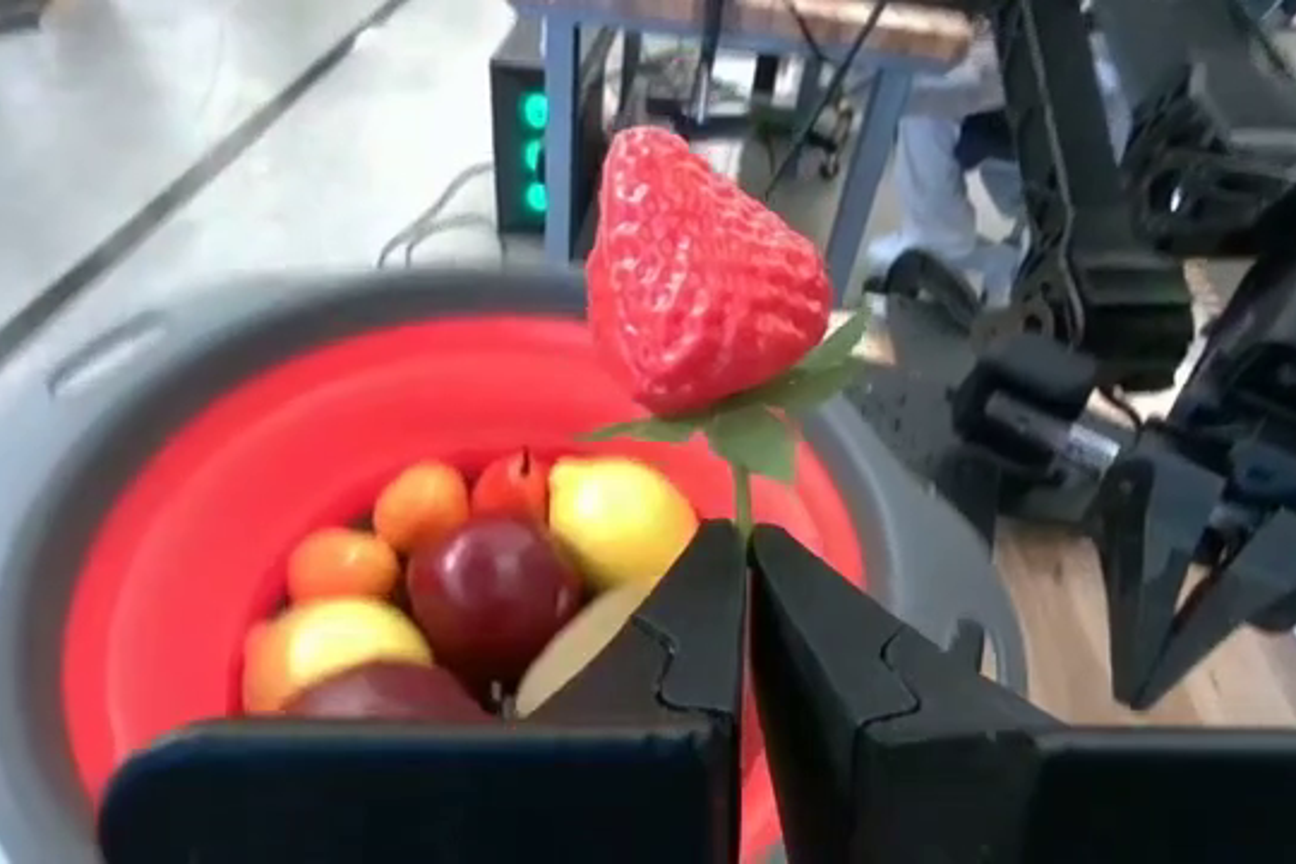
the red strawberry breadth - 3.1 centimeters
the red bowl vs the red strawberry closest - the red strawberry
